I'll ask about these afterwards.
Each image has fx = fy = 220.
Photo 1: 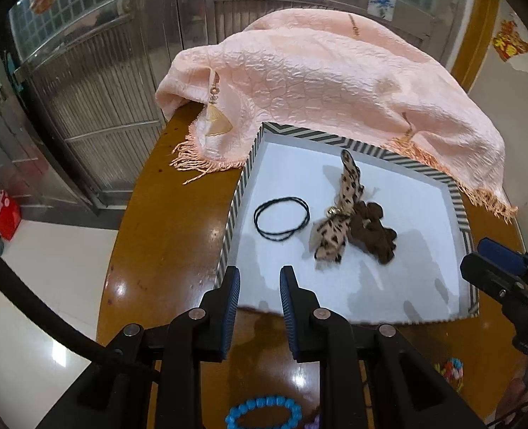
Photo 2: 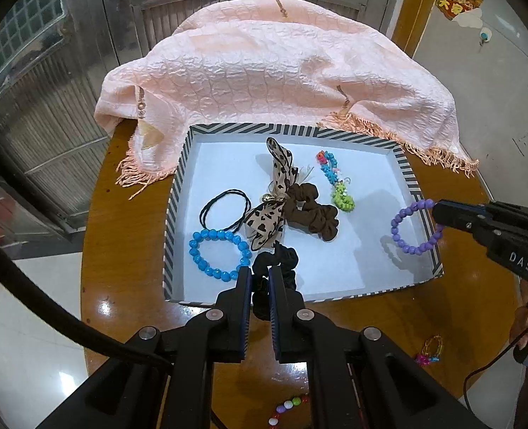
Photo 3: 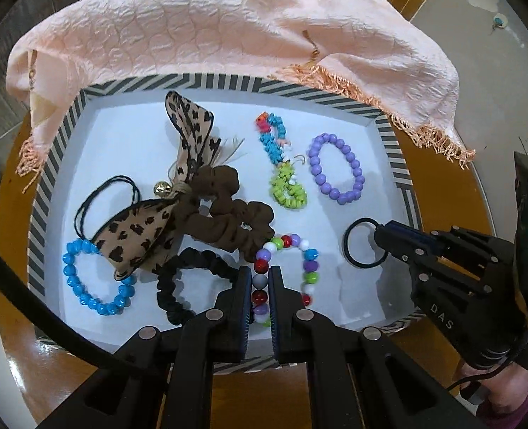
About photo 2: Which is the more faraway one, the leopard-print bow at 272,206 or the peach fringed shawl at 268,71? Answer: The peach fringed shawl.
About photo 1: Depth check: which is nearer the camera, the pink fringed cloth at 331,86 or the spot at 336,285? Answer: The spot at 336,285.
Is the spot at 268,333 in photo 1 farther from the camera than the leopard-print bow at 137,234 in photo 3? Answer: Yes.
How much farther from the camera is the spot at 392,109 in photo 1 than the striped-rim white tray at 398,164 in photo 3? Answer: 0.117 m.
